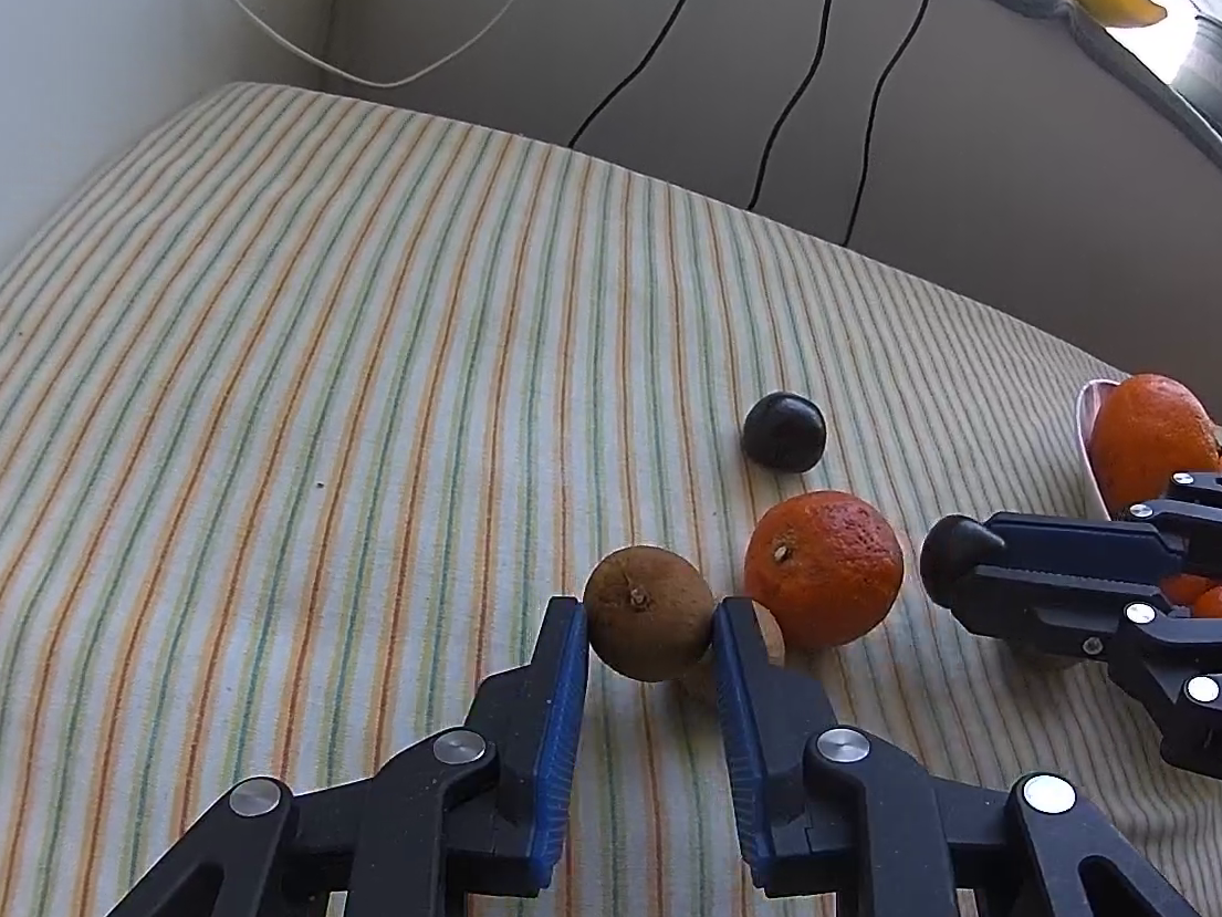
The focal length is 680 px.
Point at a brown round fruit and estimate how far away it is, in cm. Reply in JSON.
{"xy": [648, 627], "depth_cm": 11.5}
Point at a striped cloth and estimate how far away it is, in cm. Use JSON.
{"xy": [277, 370], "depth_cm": 15.7}
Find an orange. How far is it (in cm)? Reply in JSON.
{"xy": [825, 568], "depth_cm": 14.2}
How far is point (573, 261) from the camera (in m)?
0.226
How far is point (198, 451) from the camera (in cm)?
13.4
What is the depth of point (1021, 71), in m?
0.377
